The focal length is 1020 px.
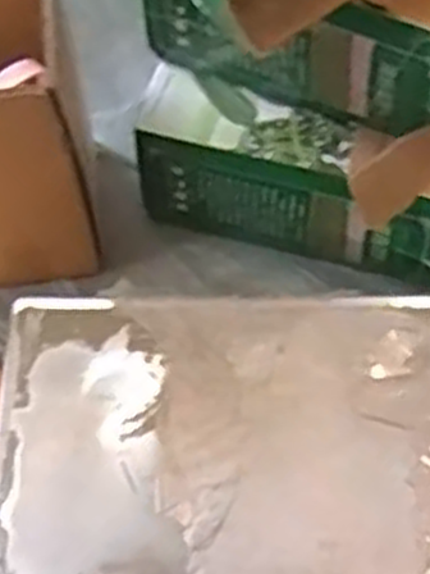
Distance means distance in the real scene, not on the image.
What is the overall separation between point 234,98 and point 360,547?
1.214 ft

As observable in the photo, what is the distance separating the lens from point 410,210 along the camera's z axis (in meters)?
0.782

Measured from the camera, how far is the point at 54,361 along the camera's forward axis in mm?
758

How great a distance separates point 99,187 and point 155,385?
0.960 ft

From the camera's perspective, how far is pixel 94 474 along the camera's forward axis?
716 mm

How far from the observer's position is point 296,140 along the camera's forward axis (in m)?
0.815

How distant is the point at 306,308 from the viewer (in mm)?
777

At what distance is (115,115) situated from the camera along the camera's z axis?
990mm

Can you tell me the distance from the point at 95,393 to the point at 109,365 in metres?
0.023

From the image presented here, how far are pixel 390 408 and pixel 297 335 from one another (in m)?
0.086

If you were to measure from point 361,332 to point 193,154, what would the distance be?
0.203 meters

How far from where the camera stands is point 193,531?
700mm

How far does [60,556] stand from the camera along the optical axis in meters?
0.697

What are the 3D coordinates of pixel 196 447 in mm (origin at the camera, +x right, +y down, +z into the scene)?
(-13, 111, 727)

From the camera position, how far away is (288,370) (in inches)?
29.63

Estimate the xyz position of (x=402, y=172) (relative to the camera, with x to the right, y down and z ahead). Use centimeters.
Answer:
(14.2, -8.7, 76.5)

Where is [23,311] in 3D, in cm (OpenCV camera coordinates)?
(-14.4, 1.8, 77.3)
